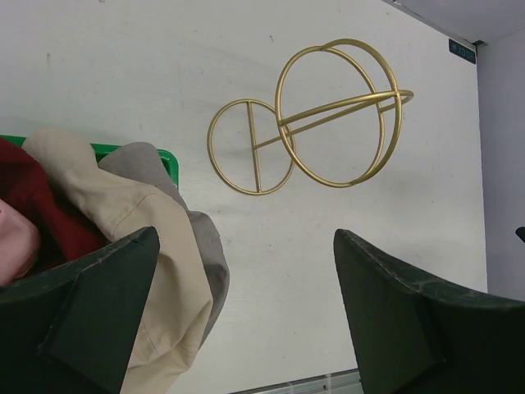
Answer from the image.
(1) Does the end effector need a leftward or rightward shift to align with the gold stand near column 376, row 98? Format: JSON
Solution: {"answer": "right"}
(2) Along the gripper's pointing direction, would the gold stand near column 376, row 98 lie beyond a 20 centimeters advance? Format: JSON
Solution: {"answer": false}
